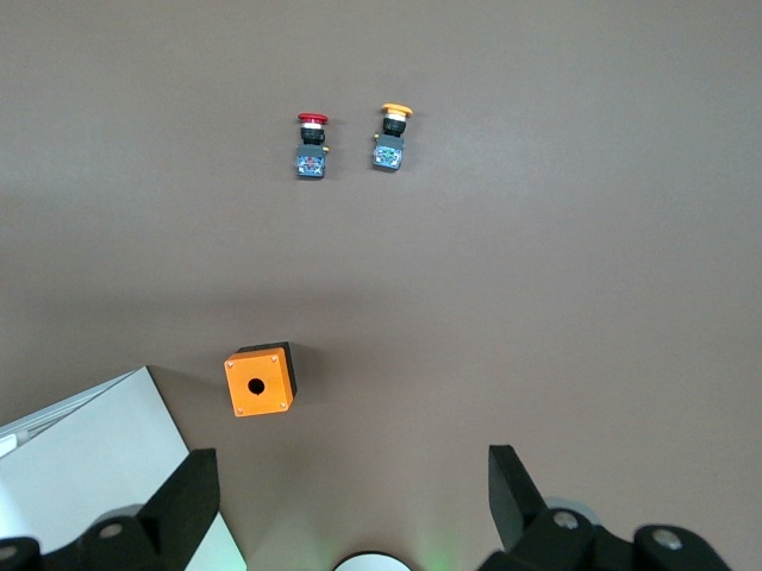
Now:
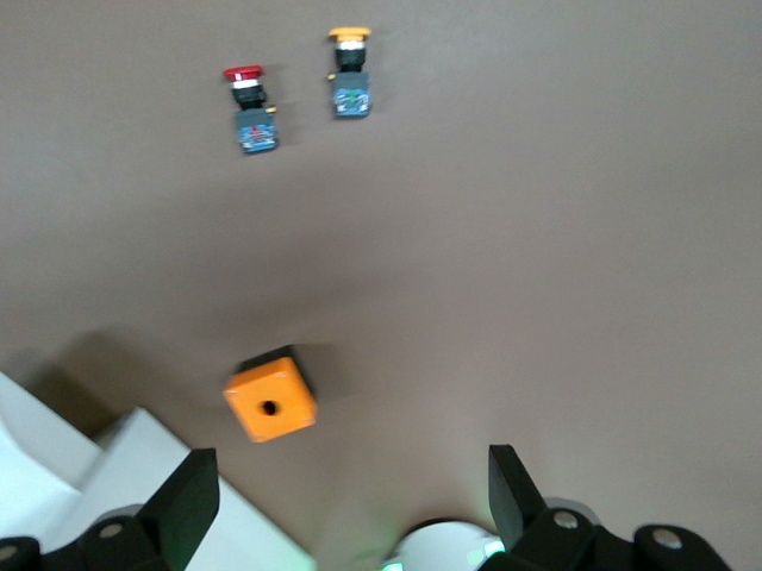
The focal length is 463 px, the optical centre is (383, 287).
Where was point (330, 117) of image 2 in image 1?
[368, 165]
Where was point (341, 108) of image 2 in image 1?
[378, 159]
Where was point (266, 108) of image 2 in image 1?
[322, 147]
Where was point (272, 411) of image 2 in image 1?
[255, 389]
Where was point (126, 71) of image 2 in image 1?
[229, 99]
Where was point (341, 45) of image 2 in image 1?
[389, 115]
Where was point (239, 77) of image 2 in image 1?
[309, 120]
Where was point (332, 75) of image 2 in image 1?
[377, 135]
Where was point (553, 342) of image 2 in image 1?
[511, 396]
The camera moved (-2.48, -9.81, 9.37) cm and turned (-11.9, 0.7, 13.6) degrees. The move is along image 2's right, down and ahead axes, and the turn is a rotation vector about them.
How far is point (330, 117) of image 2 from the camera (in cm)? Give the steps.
In image 1: (368, 165)
Lens distortion: small
With the camera's turn undone = (368, 165) rotated by (11.9, -0.7, -13.6) degrees = (318, 64)
Parallax in y = 64 - 117 = -53 px
Pixels from centre = 64 - 287 = -223 px
Depth = (focal length * move down - pixels from centre * move ahead) / parallax = (463 * (-9.81) - (-223) * 9.37) / (-53) = (-4542.03 - (-2089.51)) / (-53) = -2452.52 / (-53) = 46.3 cm
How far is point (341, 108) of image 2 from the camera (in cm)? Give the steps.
In image 1: (378, 159)
Lens distortion: small
With the camera's turn undone = (378, 159) rotated by (11.9, -0.7, -13.6) degrees = (327, 54)
Parallax in y = 54 - 108 = -54 px
Pixels from centre = 54 - 287 = -233 px
Depth = (focal length * move down - pixels from centre * move ahead) / parallax = (463 * (-9.81) - (-233) * 9.37) / (-54) = (-4542.03 - (-2183.21)) / (-54) = -2358.82 / (-54) = 43.7 cm
